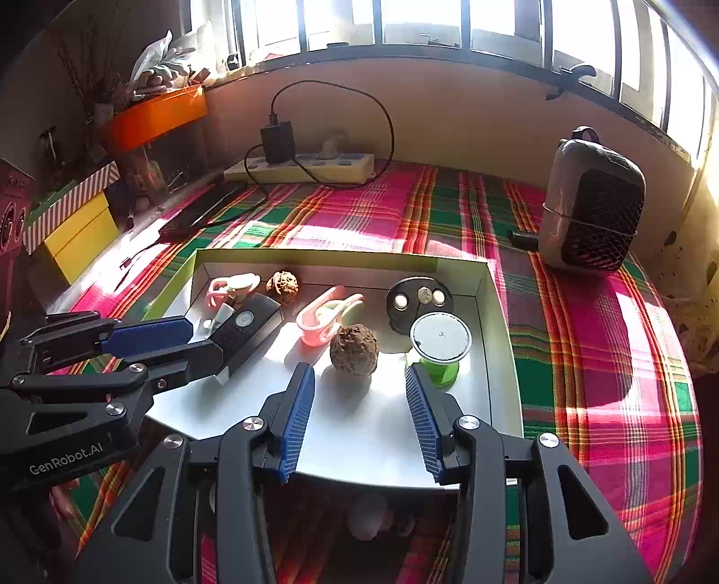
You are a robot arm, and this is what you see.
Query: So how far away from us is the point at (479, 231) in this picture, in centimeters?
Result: Its depth is about 27.8 cm.
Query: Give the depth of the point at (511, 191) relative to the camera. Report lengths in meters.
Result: Looks like 0.360 m.
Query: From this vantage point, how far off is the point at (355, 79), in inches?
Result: The depth is 14.0 in.
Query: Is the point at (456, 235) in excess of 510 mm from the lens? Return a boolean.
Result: false
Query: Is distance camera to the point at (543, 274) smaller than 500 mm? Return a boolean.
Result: true
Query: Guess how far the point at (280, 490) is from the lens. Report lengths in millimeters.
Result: Close to 117 mm.
